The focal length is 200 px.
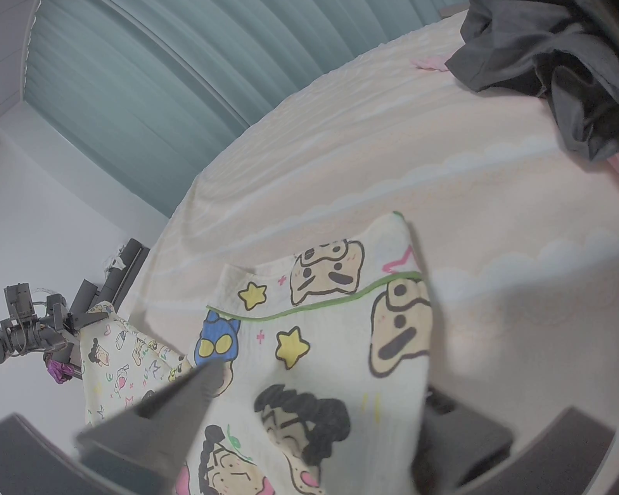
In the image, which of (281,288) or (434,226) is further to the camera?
(281,288)

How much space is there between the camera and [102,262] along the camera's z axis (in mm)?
1427

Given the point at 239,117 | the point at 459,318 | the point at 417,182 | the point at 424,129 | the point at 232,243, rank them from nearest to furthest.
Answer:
the point at 459,318
the point at 417,182
the point at 424,129
the point at 232,243
the point at 239,117

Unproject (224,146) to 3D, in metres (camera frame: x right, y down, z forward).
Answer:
(-0.617, -0.767, 1.329)

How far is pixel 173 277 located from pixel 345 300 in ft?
1.05

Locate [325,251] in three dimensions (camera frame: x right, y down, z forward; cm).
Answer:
(1.2, 0.3, 14.4)

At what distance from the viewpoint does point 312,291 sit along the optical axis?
132mm

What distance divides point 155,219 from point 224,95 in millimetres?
1672

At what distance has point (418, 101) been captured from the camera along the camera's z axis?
0.17m

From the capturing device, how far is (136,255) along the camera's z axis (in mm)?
1686

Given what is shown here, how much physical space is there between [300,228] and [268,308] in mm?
70

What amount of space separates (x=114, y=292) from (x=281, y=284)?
2328 millimetres

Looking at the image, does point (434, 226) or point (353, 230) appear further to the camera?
point (353, 230)

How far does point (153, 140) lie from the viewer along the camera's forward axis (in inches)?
49.04

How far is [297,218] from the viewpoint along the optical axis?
0.584ft

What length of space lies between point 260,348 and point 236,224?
0.17m

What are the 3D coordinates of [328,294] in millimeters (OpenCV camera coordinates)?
(12, 29, 124)

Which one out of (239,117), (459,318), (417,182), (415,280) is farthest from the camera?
(239,117)

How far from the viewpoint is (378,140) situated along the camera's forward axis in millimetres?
174

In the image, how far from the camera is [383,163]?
5.99 inches

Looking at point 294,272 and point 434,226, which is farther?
point 294,272

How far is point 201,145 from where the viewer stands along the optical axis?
1.32m

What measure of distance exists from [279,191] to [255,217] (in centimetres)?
4.3
